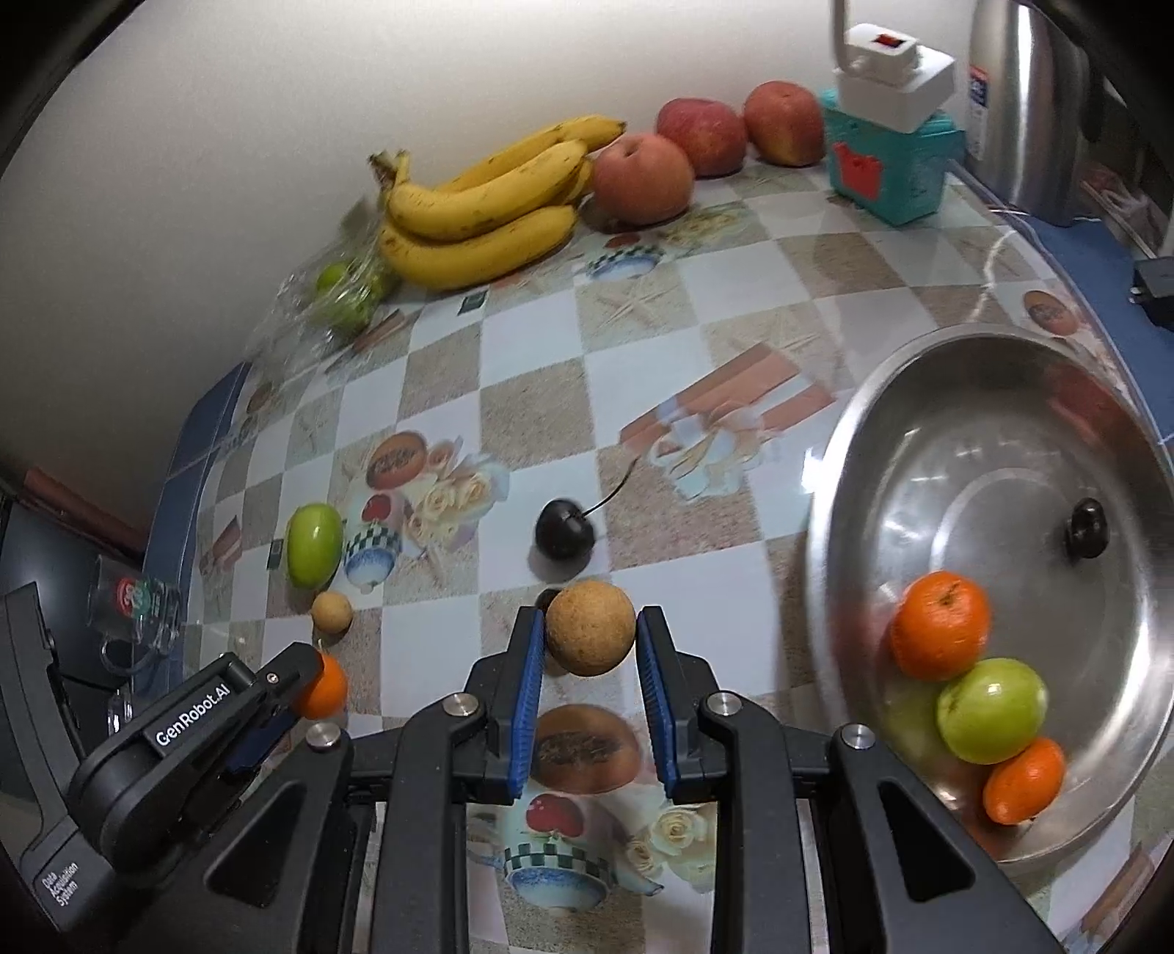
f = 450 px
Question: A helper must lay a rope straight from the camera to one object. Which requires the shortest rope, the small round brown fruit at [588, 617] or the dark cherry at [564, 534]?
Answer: the small round brown fruit

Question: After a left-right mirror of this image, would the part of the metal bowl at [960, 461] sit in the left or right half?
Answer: left

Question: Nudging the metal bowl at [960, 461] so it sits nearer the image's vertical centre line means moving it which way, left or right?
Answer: left

